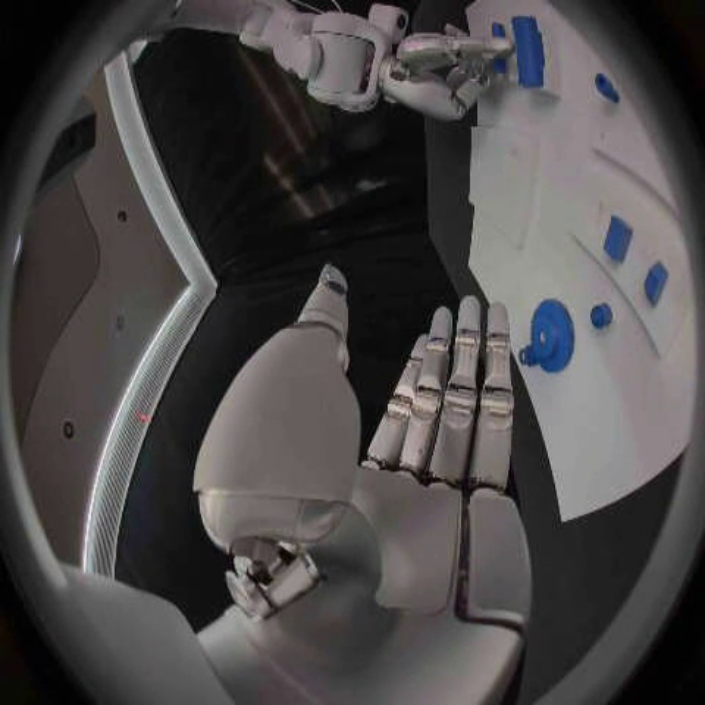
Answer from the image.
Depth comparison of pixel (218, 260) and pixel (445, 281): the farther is pixel (218, 260).
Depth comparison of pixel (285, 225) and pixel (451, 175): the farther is pixel (285, 225).
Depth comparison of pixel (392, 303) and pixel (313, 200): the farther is pixel (313, 200).
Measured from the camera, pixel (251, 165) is 91.7 cm away.
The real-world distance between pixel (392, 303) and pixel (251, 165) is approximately 109.6 cm.
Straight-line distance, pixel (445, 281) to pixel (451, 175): 61.3 cm.
